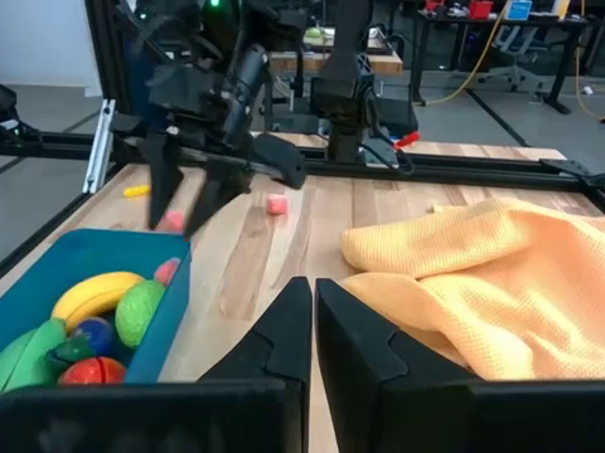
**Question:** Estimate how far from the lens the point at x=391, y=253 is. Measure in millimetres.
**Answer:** 431 millimetres, roughly.

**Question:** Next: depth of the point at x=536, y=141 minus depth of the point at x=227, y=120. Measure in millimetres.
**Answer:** Depth difference is 2834 millimetres.

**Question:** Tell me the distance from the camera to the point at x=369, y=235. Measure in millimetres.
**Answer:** Looks like 459 millimetres.

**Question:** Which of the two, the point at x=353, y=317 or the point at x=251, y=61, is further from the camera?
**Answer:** The point at x=251, y=61 is further away.

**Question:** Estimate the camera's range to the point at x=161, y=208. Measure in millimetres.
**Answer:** Somewhere near 350 millimetres.

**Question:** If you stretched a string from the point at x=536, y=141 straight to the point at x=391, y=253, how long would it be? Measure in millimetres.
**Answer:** They're about 3276 millimetres apart.

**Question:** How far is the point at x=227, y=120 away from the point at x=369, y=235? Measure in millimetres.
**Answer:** The distance is about 208 millimetres.

